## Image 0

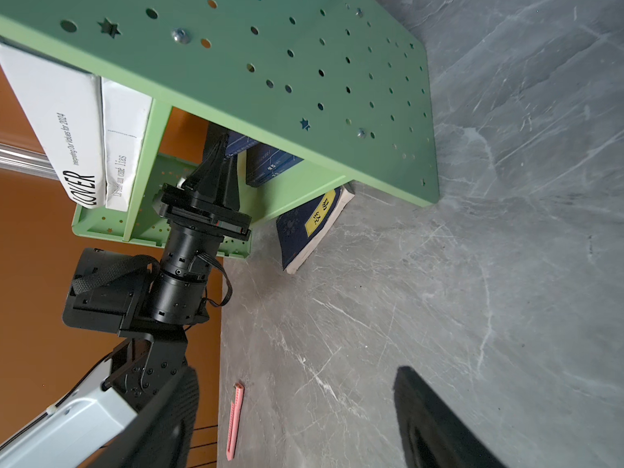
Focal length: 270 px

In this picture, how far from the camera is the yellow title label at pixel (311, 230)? approximately 46.7 cm
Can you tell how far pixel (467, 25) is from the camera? approximately 30.8 cm
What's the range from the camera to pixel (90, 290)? approximately 23.8 cm
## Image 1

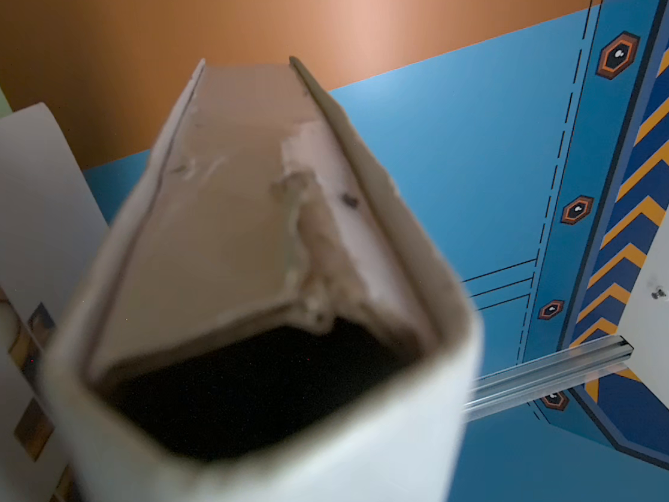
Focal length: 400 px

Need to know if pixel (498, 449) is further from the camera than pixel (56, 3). yes
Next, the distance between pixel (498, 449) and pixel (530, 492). approximately 6.7 cm
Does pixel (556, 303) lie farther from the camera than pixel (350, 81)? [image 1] yes
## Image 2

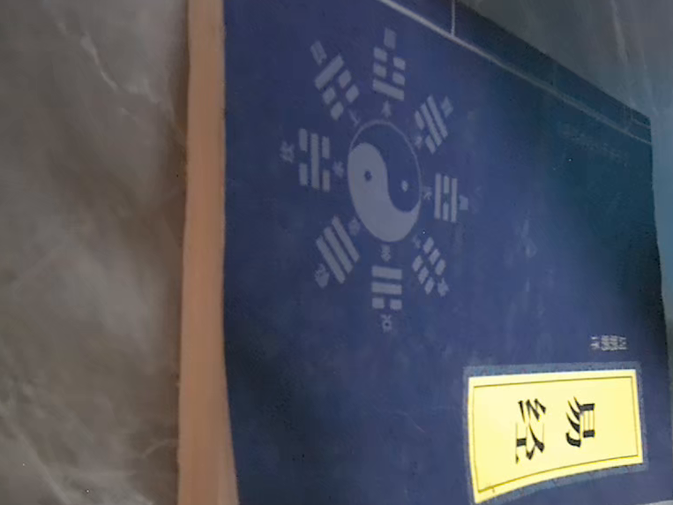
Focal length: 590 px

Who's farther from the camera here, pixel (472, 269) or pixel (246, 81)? pixel (472, 269)
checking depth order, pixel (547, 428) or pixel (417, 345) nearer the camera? pixel (417, 345)
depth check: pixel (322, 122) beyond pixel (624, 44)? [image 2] no
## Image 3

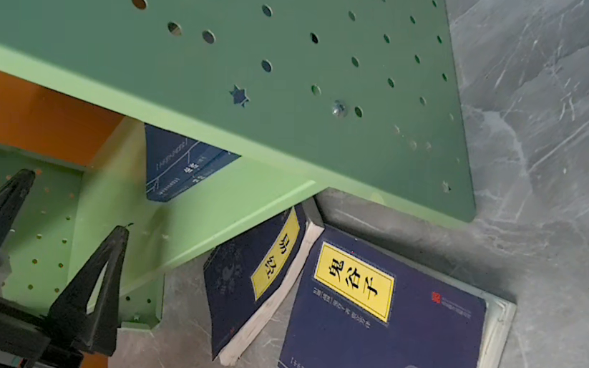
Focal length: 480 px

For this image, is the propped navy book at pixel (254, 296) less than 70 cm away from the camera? yes
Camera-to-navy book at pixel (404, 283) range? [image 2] approximately 13.8 cm
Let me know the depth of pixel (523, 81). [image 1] approximately 44.6 cm
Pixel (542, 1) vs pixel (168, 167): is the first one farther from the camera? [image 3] no
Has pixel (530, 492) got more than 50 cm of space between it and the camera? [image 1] yes
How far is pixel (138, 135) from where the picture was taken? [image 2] approximately 10.8 cm
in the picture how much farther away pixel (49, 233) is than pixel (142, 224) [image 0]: approximately 11.4 cm
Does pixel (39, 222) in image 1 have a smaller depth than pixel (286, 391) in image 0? yes
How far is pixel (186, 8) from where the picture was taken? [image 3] approximately 20.5 cm
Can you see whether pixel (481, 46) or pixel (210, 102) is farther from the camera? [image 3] pixel (481, 46)
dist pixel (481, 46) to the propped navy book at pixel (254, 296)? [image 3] approximately 28.7 cm
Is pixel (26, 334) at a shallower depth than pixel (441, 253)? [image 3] yes
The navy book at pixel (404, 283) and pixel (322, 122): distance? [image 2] approximately 3.8 cm
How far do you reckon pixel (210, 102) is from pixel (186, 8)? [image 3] approximately 4.0 cm
